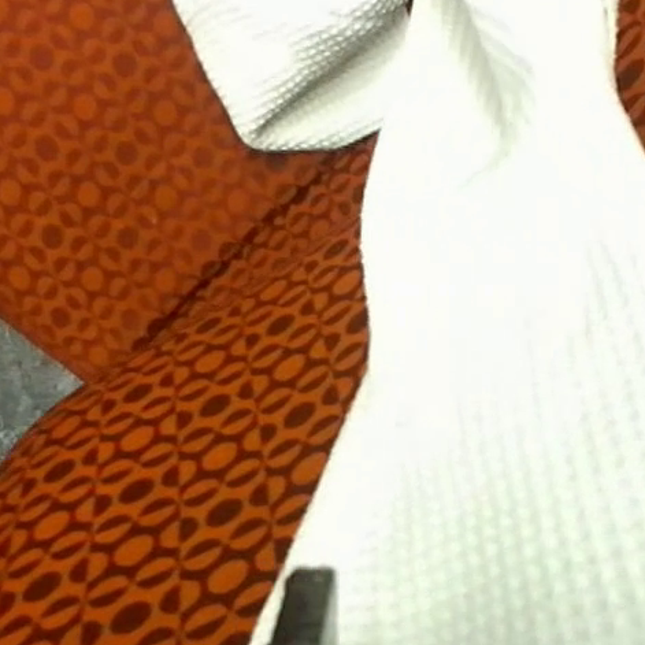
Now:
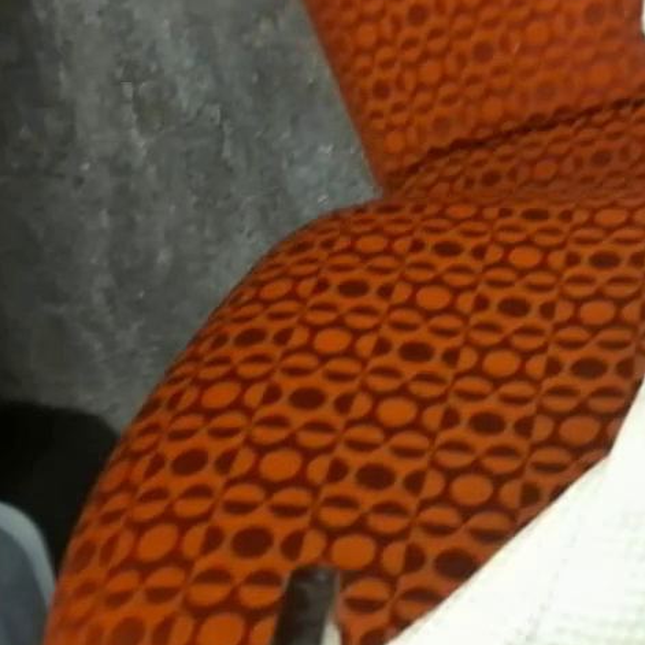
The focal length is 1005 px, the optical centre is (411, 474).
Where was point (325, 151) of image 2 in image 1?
out of view
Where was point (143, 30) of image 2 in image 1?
out of view
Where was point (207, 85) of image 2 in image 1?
out of view
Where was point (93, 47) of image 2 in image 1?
out of view
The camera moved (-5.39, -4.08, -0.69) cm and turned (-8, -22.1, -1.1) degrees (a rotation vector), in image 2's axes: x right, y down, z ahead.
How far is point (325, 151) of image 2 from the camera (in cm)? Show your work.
In image 1: out of view, so can't triangulate
Depth by eye ~ 116.0 cm
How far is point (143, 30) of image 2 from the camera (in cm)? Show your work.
In image 1: out of view, so can't triangulate
Depth by eye ~ 114.2 cm
